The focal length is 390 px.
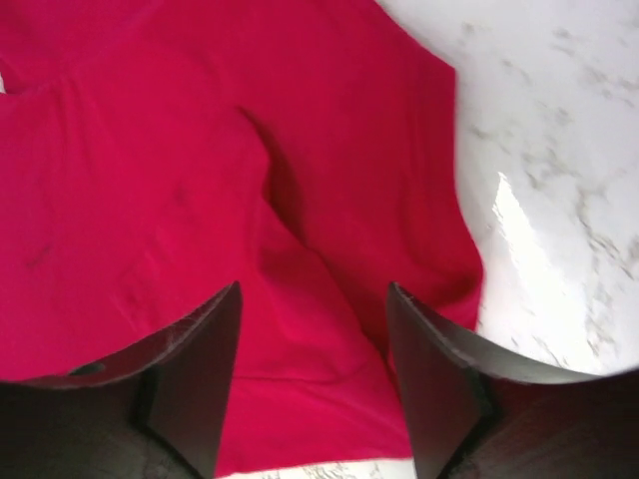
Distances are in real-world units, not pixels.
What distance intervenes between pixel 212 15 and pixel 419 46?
11.5 centimetres

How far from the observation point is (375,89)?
0.620 feet

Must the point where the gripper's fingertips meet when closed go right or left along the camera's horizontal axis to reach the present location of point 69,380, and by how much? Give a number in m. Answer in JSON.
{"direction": "left", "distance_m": 0.038}

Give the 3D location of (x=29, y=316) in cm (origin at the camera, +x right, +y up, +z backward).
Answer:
(-23.9, -6.4, -32.0)

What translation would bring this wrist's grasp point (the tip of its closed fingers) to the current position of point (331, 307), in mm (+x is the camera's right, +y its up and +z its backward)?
(9, -15, -57)

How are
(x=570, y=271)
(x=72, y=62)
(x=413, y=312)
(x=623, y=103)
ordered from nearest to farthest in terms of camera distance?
(x=413, y=312) < (x=623, y=103) < (x=570, y=271) < (x=72, y=62)

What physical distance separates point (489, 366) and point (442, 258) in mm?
131

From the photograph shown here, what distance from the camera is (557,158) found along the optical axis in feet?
0.58

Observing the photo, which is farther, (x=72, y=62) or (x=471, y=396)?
(x=72, y=62)

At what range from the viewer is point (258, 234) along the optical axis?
21.7 cm

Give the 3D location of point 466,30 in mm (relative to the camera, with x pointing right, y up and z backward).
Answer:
(69, 97, -179)

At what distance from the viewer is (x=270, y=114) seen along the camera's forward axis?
0.685 feet

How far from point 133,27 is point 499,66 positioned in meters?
0.21

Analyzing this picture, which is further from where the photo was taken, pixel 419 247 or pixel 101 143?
pixel 101 143

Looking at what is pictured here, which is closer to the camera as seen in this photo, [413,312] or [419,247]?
[413,312]

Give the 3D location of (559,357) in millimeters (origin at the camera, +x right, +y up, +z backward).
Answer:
(123, -60, -196)

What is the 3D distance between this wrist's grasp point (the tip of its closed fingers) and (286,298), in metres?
0.06

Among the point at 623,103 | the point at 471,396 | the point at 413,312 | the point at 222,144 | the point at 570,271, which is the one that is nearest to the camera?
the point at 471,396

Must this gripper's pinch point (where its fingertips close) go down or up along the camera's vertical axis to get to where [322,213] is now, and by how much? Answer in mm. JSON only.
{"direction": "up", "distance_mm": 35}

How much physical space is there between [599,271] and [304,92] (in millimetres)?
168

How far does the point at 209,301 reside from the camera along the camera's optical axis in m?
0.12

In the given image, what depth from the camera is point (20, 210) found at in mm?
297

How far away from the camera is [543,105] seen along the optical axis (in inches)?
6.91

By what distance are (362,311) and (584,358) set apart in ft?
0.37

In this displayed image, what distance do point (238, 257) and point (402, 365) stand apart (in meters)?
0.14

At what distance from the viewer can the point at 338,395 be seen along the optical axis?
22.1 cm

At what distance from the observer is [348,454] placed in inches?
9.67
